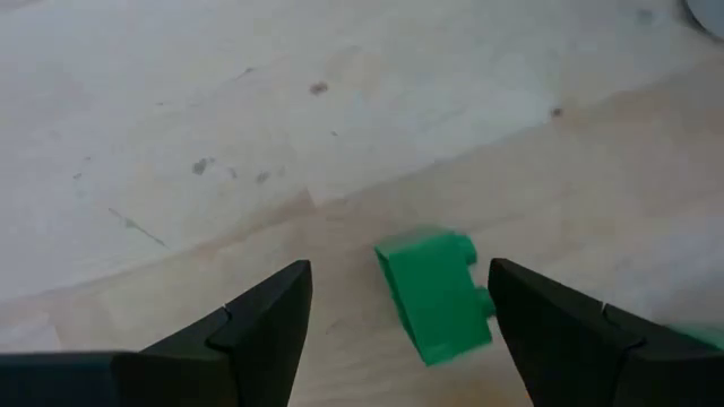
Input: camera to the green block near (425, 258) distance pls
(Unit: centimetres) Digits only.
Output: 10.5
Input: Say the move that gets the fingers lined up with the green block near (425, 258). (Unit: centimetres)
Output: right: 0.7 / up: 0.6
